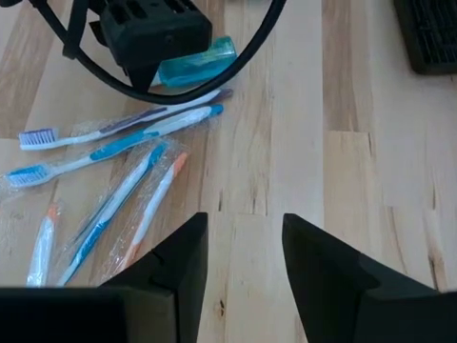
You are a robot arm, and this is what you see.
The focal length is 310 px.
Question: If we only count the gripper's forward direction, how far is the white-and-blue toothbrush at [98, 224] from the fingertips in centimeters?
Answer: 11.3 cm.

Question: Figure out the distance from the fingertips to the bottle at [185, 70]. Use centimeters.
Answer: 18.9 cm.

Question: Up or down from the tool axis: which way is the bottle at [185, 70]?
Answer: Up.

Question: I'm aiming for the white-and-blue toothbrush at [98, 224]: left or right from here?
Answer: Left.

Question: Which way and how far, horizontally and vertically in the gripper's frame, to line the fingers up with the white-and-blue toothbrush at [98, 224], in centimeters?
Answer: Left 10.1 cm, down 6.6 cm.

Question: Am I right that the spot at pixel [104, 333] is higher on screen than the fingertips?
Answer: No.

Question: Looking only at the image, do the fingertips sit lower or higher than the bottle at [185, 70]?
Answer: Lower.

